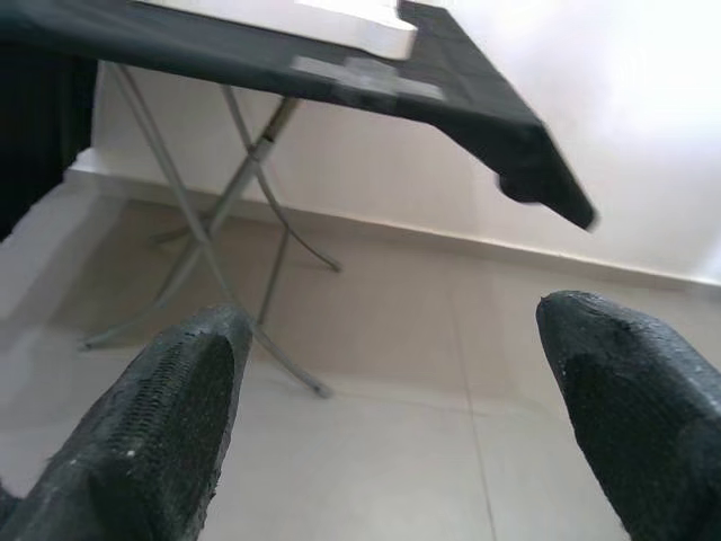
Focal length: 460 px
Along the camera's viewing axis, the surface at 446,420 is 0.998 metres out.
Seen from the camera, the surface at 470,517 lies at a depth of 0.865 metres.
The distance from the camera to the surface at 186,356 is 0.074 metres.
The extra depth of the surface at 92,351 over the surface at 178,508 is 0.899 metres.
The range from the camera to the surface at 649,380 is 0.068 metres.
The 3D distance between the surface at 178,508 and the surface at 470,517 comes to 0.939 metres.
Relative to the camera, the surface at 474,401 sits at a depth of 1.047 metres.
